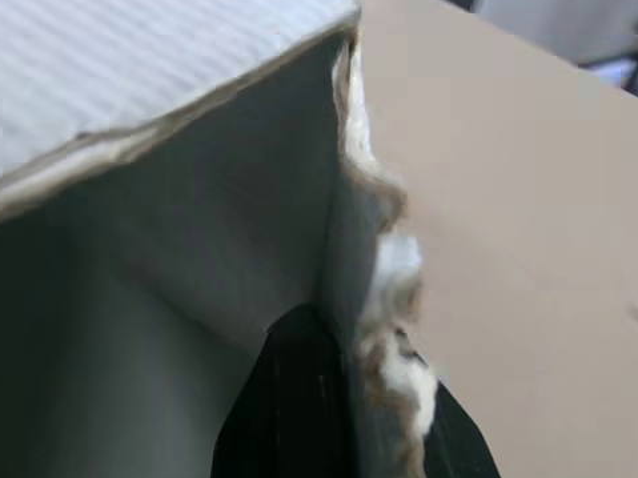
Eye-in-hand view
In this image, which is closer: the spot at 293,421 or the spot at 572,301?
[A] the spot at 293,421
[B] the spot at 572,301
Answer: A
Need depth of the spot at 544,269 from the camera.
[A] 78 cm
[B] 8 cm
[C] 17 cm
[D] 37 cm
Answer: C
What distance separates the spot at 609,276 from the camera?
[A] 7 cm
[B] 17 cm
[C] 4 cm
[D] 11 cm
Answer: B
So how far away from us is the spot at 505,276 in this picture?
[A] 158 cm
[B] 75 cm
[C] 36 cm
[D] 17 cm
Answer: D
